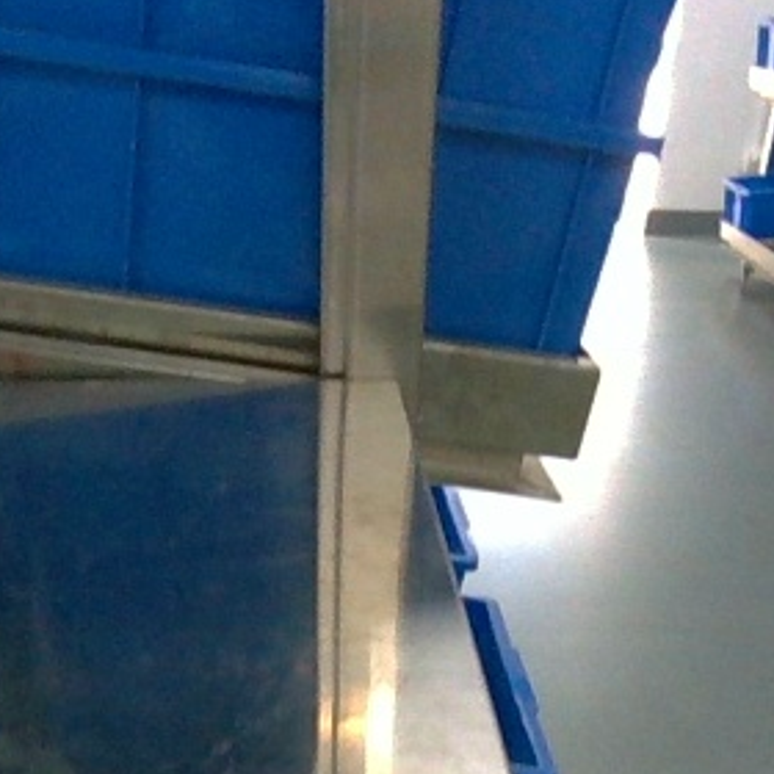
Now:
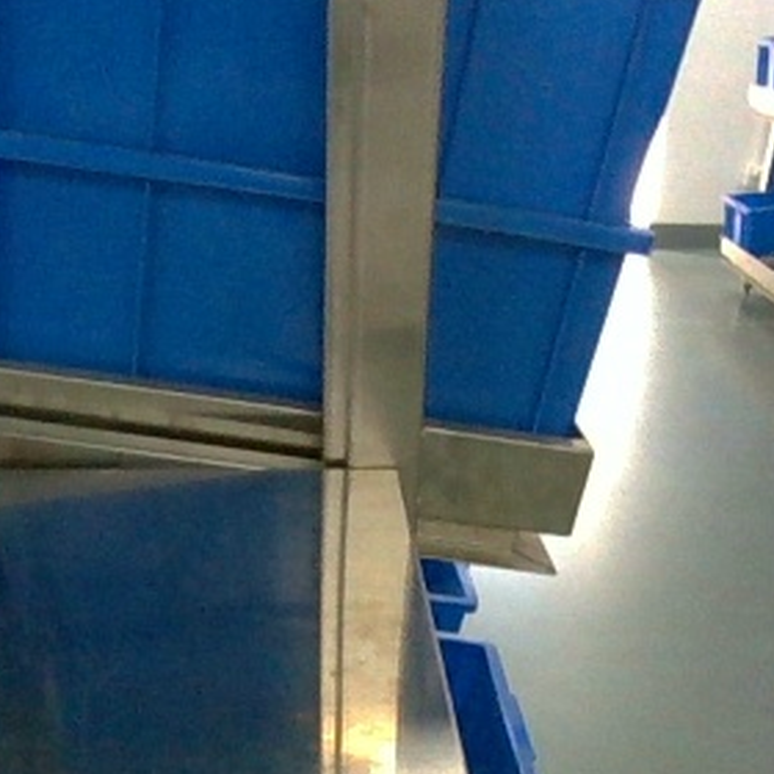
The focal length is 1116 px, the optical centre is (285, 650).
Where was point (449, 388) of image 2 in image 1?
[451, 303]
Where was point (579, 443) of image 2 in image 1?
[584, 362]
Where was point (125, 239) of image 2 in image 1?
[115, 142]
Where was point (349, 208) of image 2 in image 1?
[348, 97]
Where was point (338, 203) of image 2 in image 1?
[336, 92]
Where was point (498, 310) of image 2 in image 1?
[502, 221]
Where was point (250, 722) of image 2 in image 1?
[242, 603]
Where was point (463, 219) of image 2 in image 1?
[464, 119]
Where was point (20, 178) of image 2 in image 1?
[5, 76]
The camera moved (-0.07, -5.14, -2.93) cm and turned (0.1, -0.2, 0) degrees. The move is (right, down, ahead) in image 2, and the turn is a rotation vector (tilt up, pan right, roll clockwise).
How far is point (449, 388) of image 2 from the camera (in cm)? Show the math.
In image 1: (451, 303)
Lens distortion: small
With the camera's turn undone = (451, 303) rotated by (-0.1, 0.2, 0) degrees = (455, 305)
Shift in y = 305 − 388 = -83 px
Pixels from centre = 305 − 650 = -345 px
Depth = (focal length × move down − pixels from centre × move ahead) ÷ shift = (1116 × (-5.14) − (-345) × (-2.93)) ÷ (-83) = (-5736.24 − 1010.85) ÷ (-83) = -6747.09 ÷ (-83) = 81.3 cm
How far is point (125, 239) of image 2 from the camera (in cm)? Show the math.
In image 1: (115, 142)
Lens distortion: small
With the camera's turn undone = (115, 142) rotated by (-0.1, 0.2, 0) degrees = (119, 145)
Shift in y = 145 − 239 = -94 px
Pixels from centre = 145 − 650 = -505 px
Depth = (focal length × move down − pixels from centre × move ahead) ÷ shift = (1116 × (-5.14) − (-505) × (-2.93)) ÷ (-94) = (-5736.24 − 1479.65) ÷ (-94) = -7215.89 ÷ (-94) = 76.8 cm
